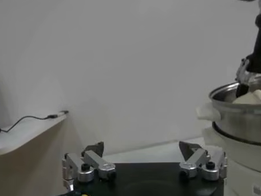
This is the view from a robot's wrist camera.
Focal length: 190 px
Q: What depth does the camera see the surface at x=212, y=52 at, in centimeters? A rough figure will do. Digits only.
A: 69
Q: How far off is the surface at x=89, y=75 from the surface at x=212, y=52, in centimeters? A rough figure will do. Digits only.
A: 47
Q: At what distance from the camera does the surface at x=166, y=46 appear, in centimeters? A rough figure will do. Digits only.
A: 70
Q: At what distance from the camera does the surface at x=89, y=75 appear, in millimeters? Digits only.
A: 743
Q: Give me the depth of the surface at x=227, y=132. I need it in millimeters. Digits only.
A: 374
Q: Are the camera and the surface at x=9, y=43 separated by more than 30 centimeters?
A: yep
